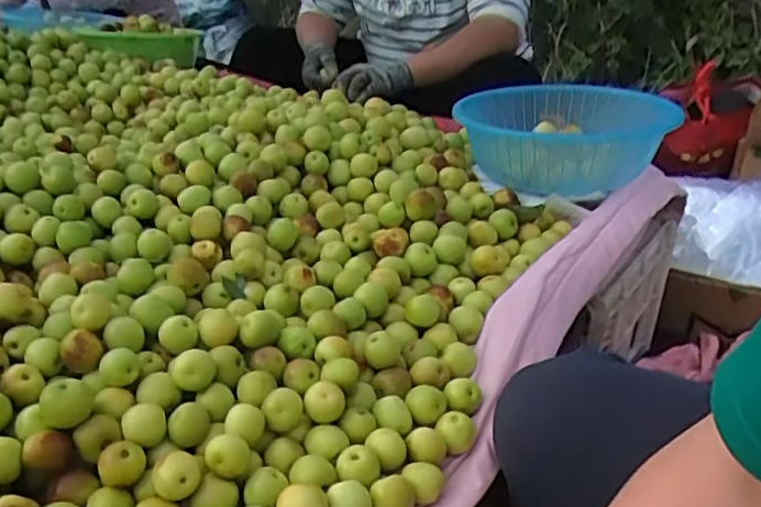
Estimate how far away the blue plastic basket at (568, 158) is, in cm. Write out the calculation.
Edges: (452, 117), (685, 117)
Real span ≈ 31.9 cm
Span in pixels = 685 − 452 = 233 px
Focal length ≈ 670 px
Distance from the camera = focal length × real span ÷ span in pixels = 670 × 31.9 ÷ 233 = 91.7 cm
